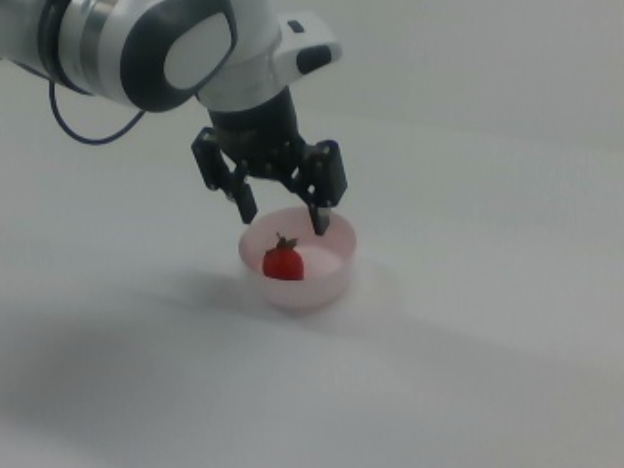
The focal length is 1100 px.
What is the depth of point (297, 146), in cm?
98.7
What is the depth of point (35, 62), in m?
0.885
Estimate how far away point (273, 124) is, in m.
0.952
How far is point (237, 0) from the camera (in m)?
0.866
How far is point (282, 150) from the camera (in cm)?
98.2
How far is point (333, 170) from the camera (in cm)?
98.5
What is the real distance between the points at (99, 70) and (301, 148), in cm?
23.5
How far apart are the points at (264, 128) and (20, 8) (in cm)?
23.3
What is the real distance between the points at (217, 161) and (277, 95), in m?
0.128
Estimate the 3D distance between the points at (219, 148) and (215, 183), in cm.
4.2
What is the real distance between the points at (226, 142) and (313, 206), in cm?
10.8
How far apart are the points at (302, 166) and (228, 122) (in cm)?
10.7
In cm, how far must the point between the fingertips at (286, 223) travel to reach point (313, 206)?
6.1
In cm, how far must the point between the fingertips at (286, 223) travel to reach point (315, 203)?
6.7
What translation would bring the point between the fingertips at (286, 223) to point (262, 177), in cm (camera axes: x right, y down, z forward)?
-2.6, -4.5, -4.7
